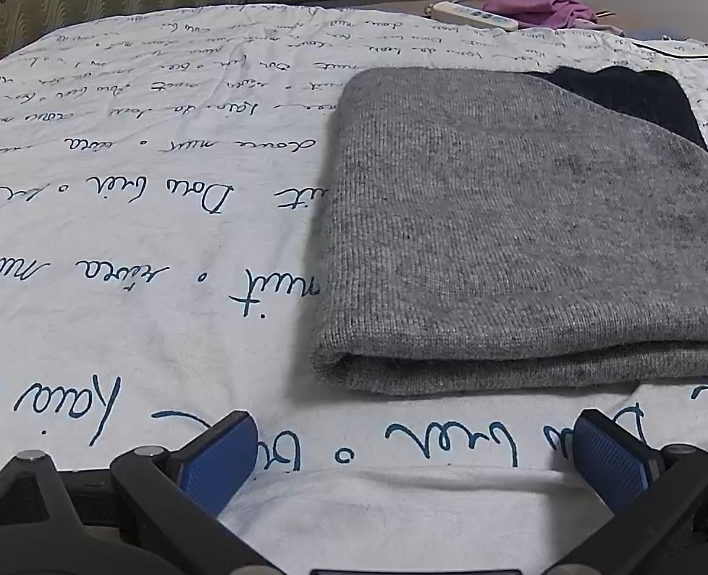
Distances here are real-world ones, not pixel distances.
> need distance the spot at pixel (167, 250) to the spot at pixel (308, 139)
~0.128m
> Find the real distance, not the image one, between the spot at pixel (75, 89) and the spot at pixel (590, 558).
~0.499m
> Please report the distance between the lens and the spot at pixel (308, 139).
~0.304m
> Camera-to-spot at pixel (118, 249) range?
~0.208m
